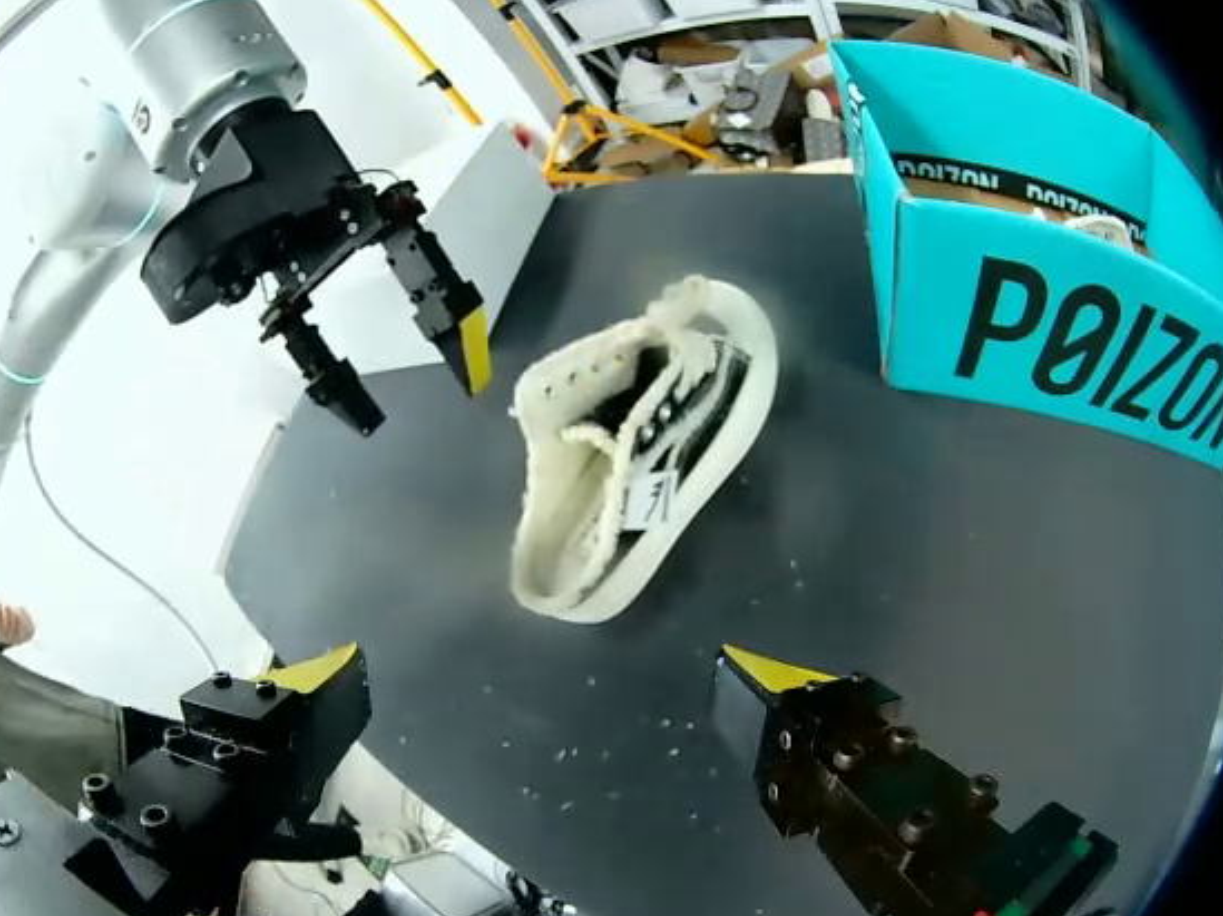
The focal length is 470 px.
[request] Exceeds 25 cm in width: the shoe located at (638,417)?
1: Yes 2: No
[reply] 2: No
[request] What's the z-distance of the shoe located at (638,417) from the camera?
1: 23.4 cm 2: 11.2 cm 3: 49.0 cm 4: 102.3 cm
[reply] 1: 23.4 cm
